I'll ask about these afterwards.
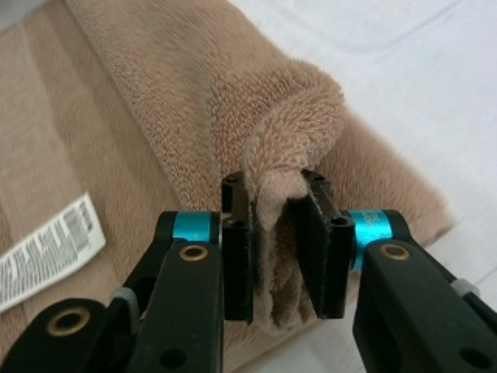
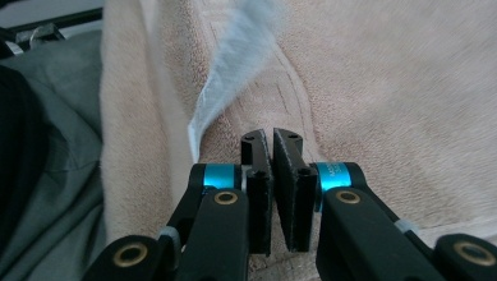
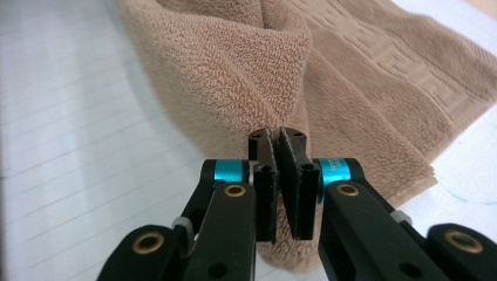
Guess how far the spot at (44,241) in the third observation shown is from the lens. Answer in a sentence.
The depth of the spot at (44,241) in the third observation shown is 17.5 centimetres.
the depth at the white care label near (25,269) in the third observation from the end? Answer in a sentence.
Along the camera's viewing axis, the white care label near (25,269) in the third observation from the end is 16.7 centimetres out.
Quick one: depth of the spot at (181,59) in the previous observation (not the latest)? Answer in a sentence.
From the lens, the spot at (181,59) in the previous observation (not the latest) is about 19.0 centimetres away.
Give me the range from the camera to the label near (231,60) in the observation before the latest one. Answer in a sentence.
The distance between the lens and the label near (231,60) in the observation before the latest one is 18.5 centimetres.
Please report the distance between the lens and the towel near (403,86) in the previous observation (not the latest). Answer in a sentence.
Along the camera's viewing axis, the towel near (403,86) in the previous observation (not the latest) is 21.0 centimetres out.
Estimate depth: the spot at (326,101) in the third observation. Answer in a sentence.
The z-distance from the camera to the spot at (326,101) in the third observation is 21.8 centimetres.
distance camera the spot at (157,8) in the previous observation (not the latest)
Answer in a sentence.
Seen from the camera, the spot at (157,8) in the previous observation (not the latest) lies at a depth of 21.3 centimetres.
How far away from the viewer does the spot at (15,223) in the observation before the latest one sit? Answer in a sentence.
Measured from the camera, the spot at (15,223) in the observation before the latest one is 22.7 centimetres away.
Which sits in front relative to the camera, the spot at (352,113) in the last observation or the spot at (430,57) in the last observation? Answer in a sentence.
For the spot at (352,113) in the last observation versus the spot at (430,57) in the last observation, closer to the camera is the spot at (352,113) in the last observation.
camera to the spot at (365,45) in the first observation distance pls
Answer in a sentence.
In camera coordinates, the spot at (365,45) in the first observation has a depth of 19.0 centimetres.
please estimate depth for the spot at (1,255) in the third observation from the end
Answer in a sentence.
Along the camera's viewing axis, the spot at (1,255) in the third observation from the end is 17.7 centimetres out.
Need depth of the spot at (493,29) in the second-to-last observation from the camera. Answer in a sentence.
The spot at (493,29) in the second-to-last observation sits 22.5 centimetres from the camera.
